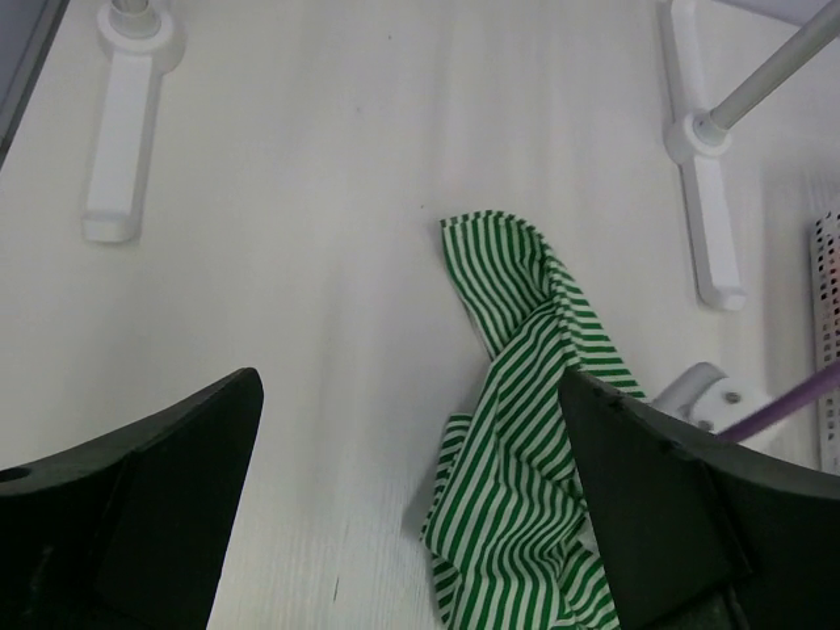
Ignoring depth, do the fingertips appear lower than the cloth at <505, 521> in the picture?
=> No.
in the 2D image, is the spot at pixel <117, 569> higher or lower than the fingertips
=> The spot at pixel <117, 569> is lower in the 2D image.
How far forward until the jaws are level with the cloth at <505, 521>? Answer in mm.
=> Close to 33 millimeters.
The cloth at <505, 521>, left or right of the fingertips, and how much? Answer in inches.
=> Probably 2.2 inches to the right.
